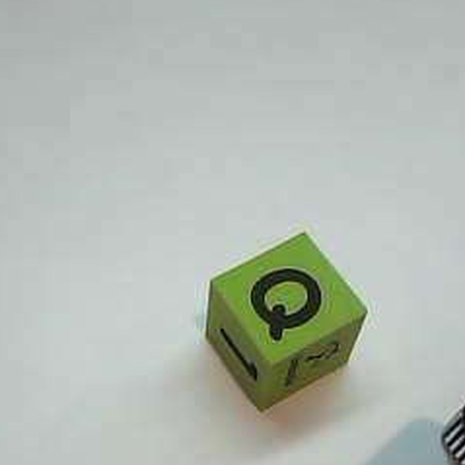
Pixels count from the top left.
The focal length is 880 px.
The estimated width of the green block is 67 millimeters.
